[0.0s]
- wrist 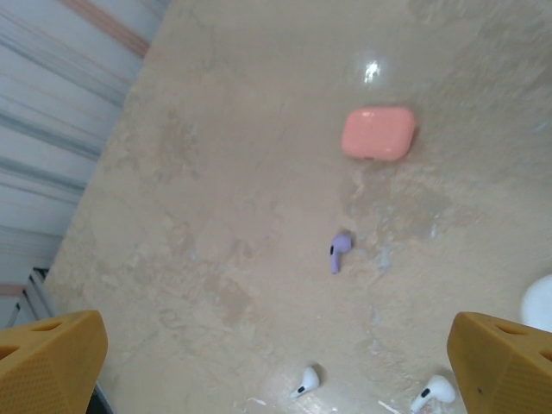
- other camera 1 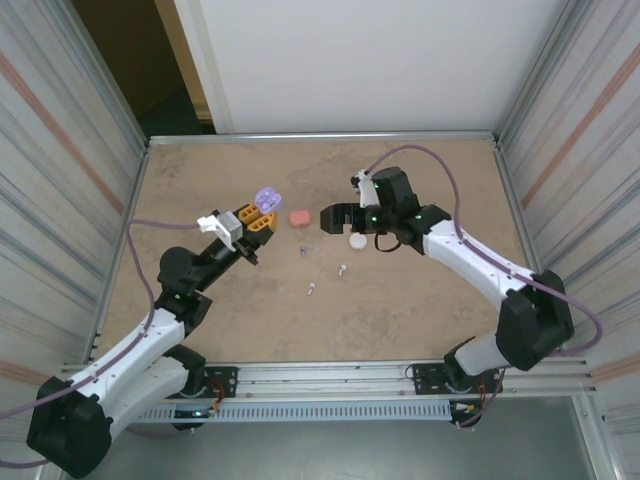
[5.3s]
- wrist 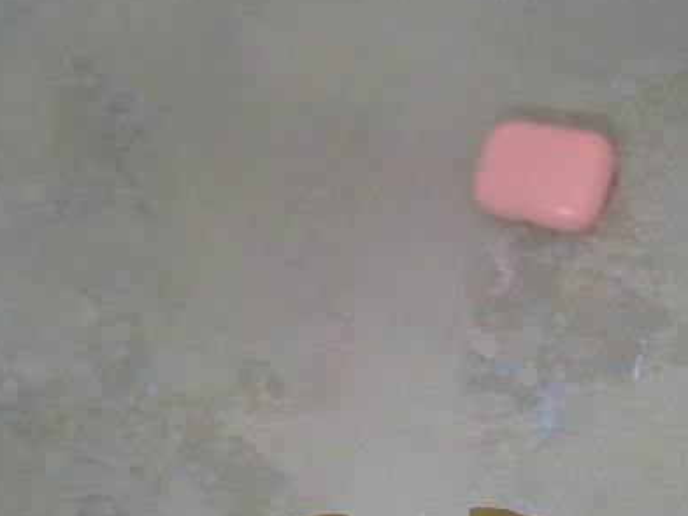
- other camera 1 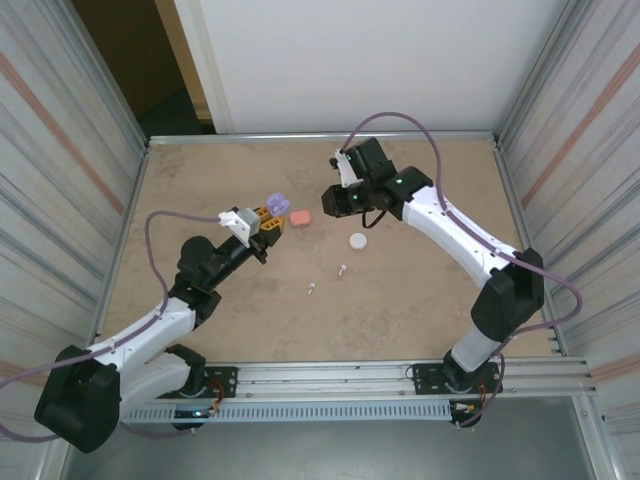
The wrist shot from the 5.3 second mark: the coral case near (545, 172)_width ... 5.9 cm
